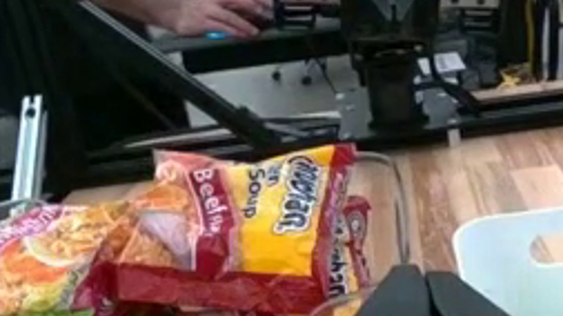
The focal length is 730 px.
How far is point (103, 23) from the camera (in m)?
0.728
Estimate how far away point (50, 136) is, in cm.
75.9
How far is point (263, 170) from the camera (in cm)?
35.0
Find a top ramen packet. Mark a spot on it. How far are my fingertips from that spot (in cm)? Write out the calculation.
Where the fingertips would meet: at (429, 300), depth ≈ 10.9 cm
Top ramen packet: at (228, 243), depth ≈ 31.6 cm
Forward = object depth − fingertip depth = 31.6 − 10.9 = 20.7 cm
Right of the fingertips ≈ -6.8 cm
Down from the fingertips ≈ 1.1 cm
Total distance = √(forward² + right² + down²) = √(20.7² + (-6.8)² + 1.1²) = 21.8 cm
